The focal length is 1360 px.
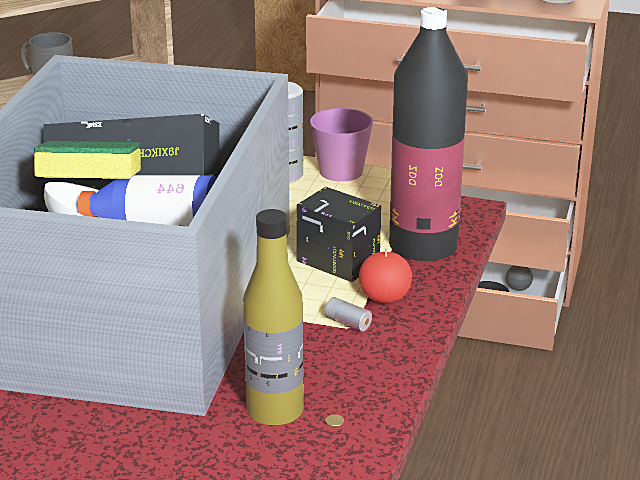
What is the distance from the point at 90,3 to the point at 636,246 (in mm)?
2300

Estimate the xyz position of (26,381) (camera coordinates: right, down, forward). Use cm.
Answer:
(-31.3, 15.1, 145.1)

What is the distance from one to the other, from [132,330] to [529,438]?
142.0cm

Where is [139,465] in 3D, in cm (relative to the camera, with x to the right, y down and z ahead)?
(-18.0, 22.5, 135.7)

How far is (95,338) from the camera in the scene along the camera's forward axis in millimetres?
1403

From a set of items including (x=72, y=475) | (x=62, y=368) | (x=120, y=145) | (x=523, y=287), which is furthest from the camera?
(x=523, y=287)

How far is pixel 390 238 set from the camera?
5.657 feet

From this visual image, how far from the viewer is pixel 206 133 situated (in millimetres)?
1602

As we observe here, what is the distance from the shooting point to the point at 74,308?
139.0 cm

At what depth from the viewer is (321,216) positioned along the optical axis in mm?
1640

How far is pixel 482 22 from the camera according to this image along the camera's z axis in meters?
2.94

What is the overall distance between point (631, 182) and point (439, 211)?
2.03 metres

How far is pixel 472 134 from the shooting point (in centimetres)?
290.0

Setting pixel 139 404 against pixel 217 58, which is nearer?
pixel 139 404

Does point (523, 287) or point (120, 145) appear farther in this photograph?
point (523, 287)

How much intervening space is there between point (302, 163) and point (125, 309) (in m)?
0.56

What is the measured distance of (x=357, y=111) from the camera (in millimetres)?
1903

